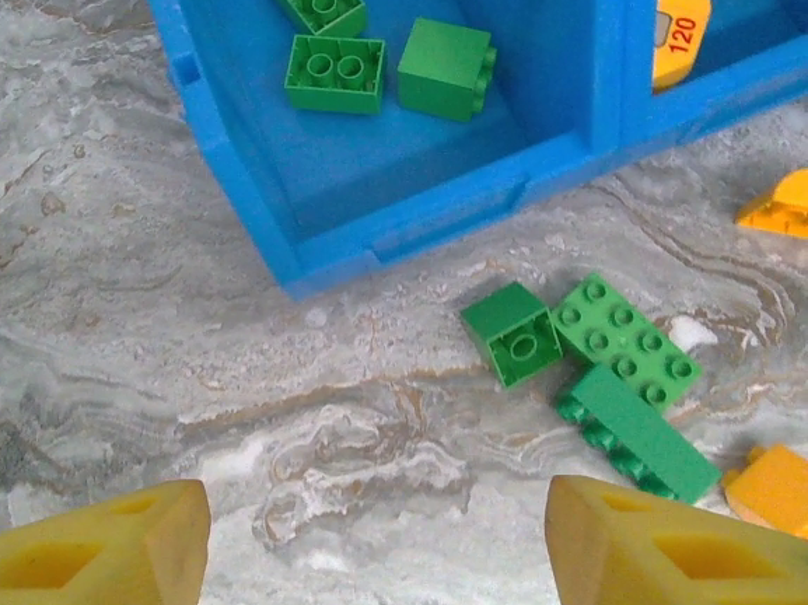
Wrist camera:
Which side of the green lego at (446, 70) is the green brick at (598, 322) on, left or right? Right.
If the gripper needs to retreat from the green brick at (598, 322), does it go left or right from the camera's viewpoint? Left.
